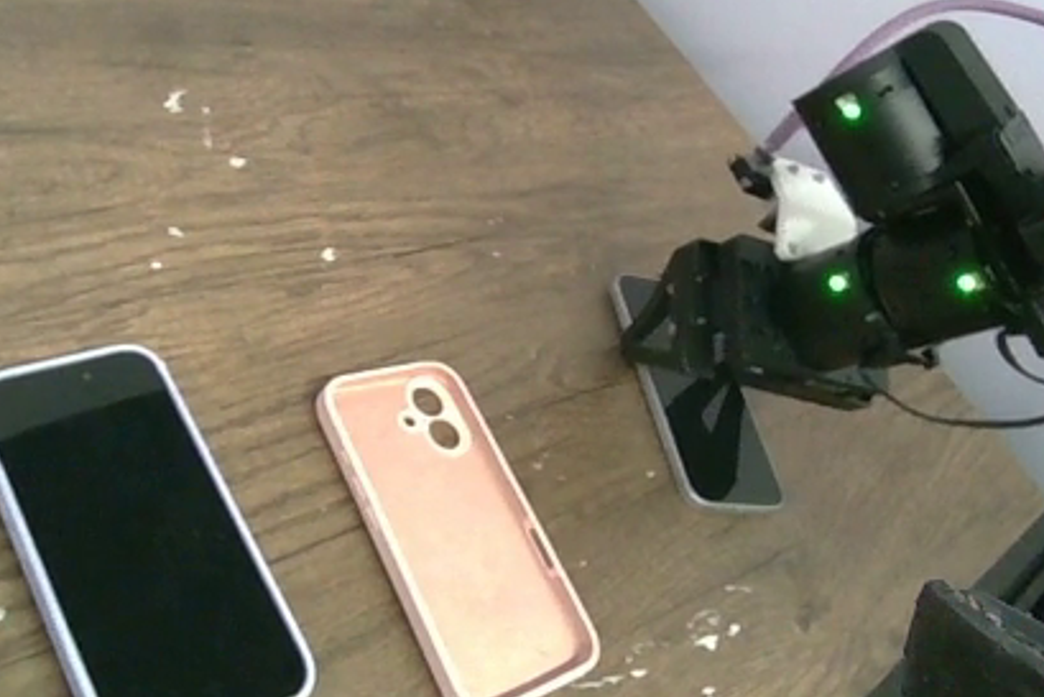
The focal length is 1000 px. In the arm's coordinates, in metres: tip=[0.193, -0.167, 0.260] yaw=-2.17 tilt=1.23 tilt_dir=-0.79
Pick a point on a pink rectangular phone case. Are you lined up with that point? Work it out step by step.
Pink rectangular phone case: pixel (493, 608)
Going straight down, the gripper lands: below the picture
Offset right in the picture ≈ 0.157 m
Offset up in the picture ≈ 0.144 m
Picture right, in the arm's axes = (cos(yaw), sin(yaw)) = (cos(-2.17), sin(-2.17)) = (-0.564, -0.826)
Picture up, in the arm's axes = (-sin(yaw), cos(yaw)) = (0.826, -0.564)
Move = offset right × picture right + offset up × picture up = 0.157 × (-0.564, -0.826) + 0.144 × (0.826, -0.564) = (0.030, -0.211) m
Target = tip + move = (0.193, -0.167) + (0.030, -0.211) = (0.223, -0.378) m
Distance to move = √(0.030² + (-0.211)²) = 0.213 m
Lined up (within 0.02 m)? 0.213 ≥ 0.02, so no
